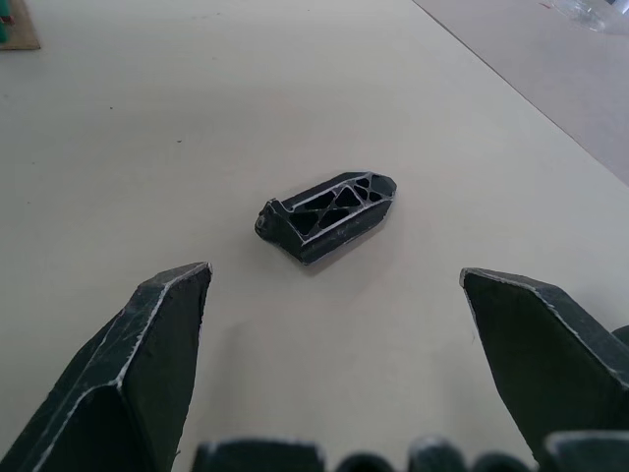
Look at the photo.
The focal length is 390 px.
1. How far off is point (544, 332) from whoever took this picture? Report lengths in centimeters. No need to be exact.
about 7 cm
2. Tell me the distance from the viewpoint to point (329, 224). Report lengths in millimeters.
about 151 mm
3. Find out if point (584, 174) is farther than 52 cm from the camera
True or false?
false
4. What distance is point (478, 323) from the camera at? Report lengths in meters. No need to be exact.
about 0.10 m
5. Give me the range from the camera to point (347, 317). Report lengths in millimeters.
about 141 mm
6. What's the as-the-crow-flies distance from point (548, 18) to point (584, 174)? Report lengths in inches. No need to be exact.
about 11 in
